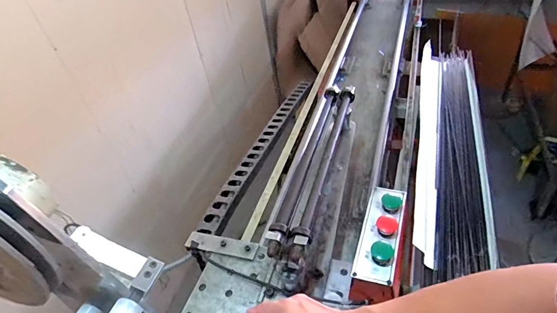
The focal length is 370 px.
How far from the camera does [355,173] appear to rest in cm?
109.5

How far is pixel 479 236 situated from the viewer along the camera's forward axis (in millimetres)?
790

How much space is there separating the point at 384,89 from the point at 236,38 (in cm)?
79.6

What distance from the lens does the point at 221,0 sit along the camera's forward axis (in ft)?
5.507

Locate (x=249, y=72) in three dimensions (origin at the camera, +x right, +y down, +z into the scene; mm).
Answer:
(-144, -427, 1865)

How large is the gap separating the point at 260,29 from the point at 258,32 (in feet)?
0.105

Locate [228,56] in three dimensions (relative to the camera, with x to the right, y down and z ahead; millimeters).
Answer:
(-234, -465, 1722)

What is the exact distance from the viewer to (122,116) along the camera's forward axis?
1.239 m

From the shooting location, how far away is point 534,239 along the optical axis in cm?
163.2

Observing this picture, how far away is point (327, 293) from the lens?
0.705 m

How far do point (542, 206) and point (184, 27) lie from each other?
5.761 feet

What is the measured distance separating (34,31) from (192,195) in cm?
94.1

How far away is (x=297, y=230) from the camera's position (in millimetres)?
642

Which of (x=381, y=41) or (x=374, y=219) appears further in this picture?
(x=381, y=41)

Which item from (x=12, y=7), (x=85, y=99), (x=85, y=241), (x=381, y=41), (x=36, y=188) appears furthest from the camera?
(x=381, y=41)

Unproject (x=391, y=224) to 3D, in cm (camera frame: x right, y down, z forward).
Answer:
(21.2, 12.7, 68.6)

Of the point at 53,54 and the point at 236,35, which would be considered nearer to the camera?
the point at 53,54

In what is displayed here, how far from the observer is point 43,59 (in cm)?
95.4

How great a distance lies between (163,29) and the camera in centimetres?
144.7

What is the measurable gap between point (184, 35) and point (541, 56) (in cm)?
173.7

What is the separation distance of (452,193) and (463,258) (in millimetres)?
175

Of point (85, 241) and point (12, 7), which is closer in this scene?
point (85, 241)

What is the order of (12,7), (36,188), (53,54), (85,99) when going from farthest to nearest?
(85,99)
(53,54)
(12,7)
(36,188)
